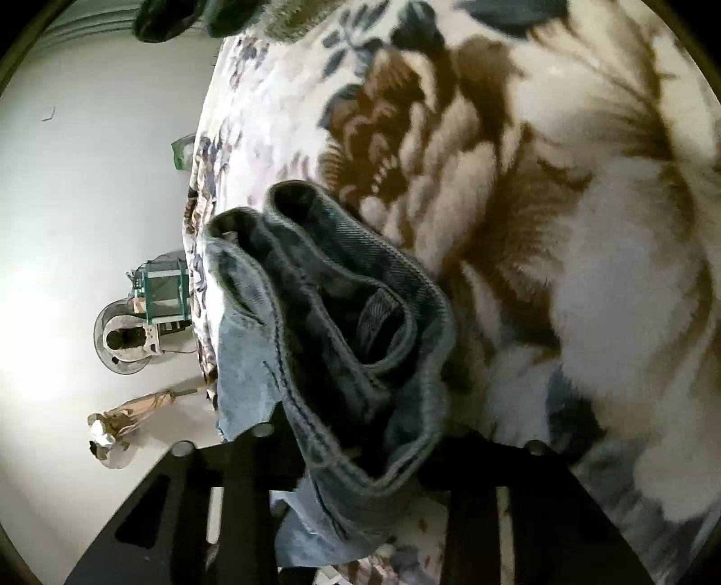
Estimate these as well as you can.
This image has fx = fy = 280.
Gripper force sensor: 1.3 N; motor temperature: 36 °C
Operator: Give an estimate of the distance between pixel (390, 192) and the bed seen at (586, 270). No need to be exact. Write numbers in words.
Robot: Ten centimetres
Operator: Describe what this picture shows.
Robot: A black gripper holds a folded blue-grey denim garment over a floral-patterned blanket, with a pale wall and a few household items in the background.
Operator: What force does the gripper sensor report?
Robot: 1.3 N
Operator: what depth is the bed seen at (586, 270) at
No need to be exact. Write numbers in words.
Robot: Seven centimetres
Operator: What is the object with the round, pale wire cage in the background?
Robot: It looks like an electric fan.
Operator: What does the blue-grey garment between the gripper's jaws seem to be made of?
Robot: Denim
